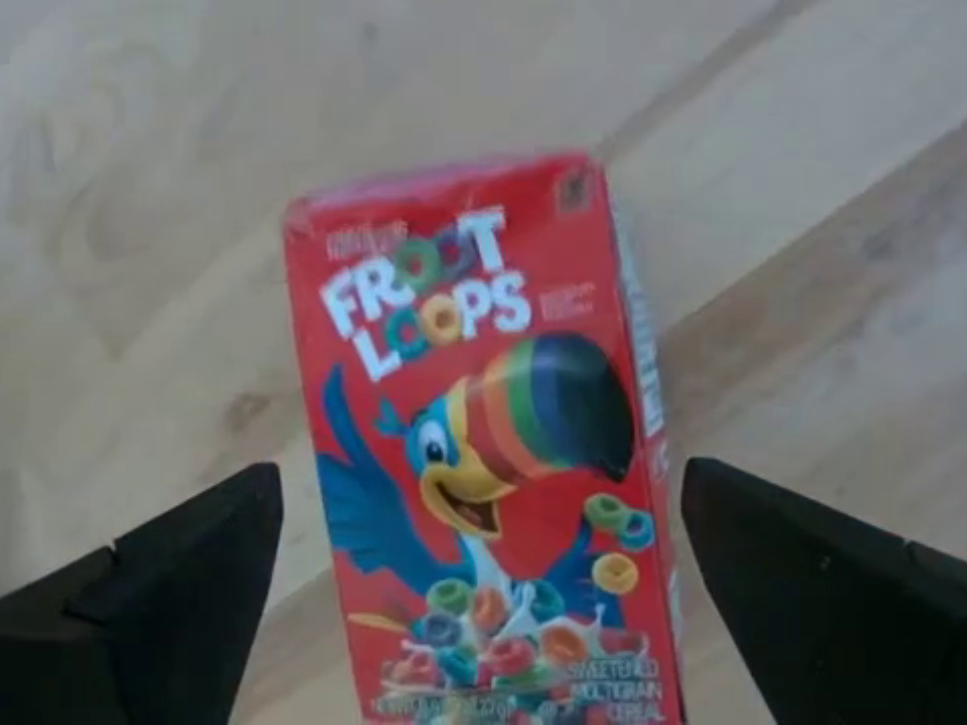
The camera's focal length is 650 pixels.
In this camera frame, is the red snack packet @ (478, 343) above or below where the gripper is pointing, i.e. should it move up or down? Nudge it up.
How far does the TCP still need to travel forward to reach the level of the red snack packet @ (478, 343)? About 4.1 cm.
